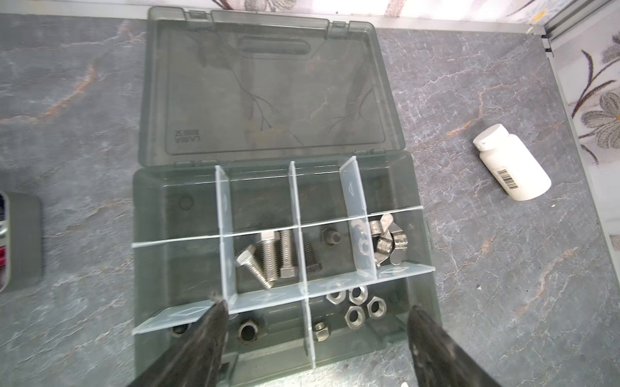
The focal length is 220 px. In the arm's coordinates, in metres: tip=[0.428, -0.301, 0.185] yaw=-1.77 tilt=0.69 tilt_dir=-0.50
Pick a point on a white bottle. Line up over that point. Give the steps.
White bottle: at (511, 167)
Spot straight below the gripper: (283, 266)
Offset right in the picture ≈ 0.311 m
Offset up in the picture ≈ 0.117 m
Picture right, in the arm's axes = (cos(yaw), sin(yaw)) = (cos(-1.77), sin(-1.77)) = (-0.198, -0.980)
Picture up, in the arm's axes = (-sin(yaw), cos(yaw)) = (0.980, -0.198)
Move = offset right × picture right + offset up × picture up = 0.311 × (-0.198, -0.980) + 0.117 × (0.980, -0.198) = (0.053, -0.328) m
Target = tip + move = (0.428, -0.301) + (0.053, -0.328) = (0.481, -0.629) m
Length of the move = √(0.053² + (-0.328)²) = 0.332 m
Lined up before moving (within 0.02 m)? 0.332 ≥ 0.02, so no
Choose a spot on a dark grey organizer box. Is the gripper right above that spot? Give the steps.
Dark grey organizer box: at (150, 268)
Spot straight below the gripper: (283, 266)
Offset right in the picture ≈ -0.131 m
Offset up in the picture ≈ 0.001 m
Picture right, in the arm's axes = (cos(yaw), sin(yaw)) = (cos(-1.77), sin(-1.77)) = (-0.198, -0.980)
Picture up, in the arm's axes = (-sin(yaw), cos(yaw)) = (0.980, -0.198)
Move = offset right × picture right + offset up × picture up = -0.131 × (-0.198, -0.980) + 0.001 × (0.980, -0.198) = (0.027, 0.128) m
Target = tip + move = (0.428, -0.301) + (0.027, 0.128) = (0.455, -0.173) m
Length of the move = √(0.027² + 0.128²) = 0.131 m
Lined up (within 0.02 m)? 0.131 ≥ 0.02, so no
